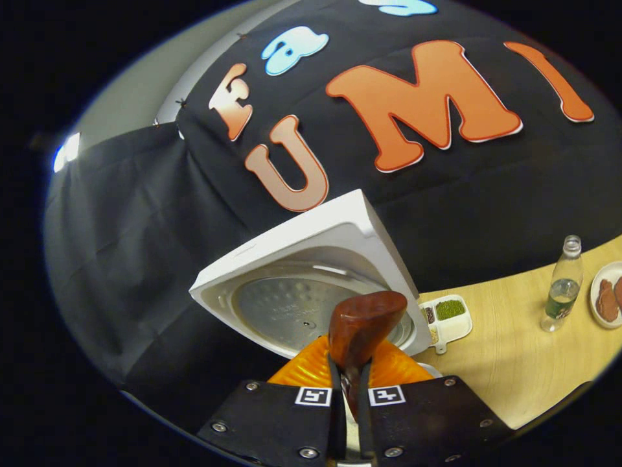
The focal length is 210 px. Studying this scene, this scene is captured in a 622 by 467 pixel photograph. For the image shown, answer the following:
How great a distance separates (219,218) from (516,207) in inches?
43.20

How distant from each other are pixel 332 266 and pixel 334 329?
59mm

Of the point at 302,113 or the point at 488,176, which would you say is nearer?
the point at 488,176

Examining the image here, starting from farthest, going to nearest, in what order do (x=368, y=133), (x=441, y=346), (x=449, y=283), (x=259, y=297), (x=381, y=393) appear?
(x=449, y=283) > (x=368, y=133) > (x=441, y=346) > (x=259, y=297) > (x=381, y=393)

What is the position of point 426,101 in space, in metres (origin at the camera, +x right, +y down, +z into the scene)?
(0.229, -0.329, 0.305)

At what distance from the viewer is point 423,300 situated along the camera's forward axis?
0.508 meters

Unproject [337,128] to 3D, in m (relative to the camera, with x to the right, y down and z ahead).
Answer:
(0.058, -0.309, 0.474)

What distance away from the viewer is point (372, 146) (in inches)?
17.66

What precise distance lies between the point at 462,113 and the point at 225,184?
896mm

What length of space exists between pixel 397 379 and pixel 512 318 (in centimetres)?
44.8

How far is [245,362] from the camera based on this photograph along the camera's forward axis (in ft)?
1.884

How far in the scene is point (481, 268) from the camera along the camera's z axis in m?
0.439

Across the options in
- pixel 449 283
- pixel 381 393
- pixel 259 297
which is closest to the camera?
pixel 381 393

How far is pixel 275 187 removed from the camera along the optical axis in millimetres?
694

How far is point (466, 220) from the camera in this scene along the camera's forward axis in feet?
1.324

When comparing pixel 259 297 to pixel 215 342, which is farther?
pixel 215 342

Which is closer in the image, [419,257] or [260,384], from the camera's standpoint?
[260,384]

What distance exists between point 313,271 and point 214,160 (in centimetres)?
88.3

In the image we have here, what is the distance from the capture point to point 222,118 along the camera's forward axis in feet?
2.190

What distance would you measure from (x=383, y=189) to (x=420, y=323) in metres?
0.419

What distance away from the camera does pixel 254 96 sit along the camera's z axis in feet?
1.782

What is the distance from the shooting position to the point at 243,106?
1.911 feet

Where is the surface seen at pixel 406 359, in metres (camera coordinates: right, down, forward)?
(0.049, 0.079, 0.085)
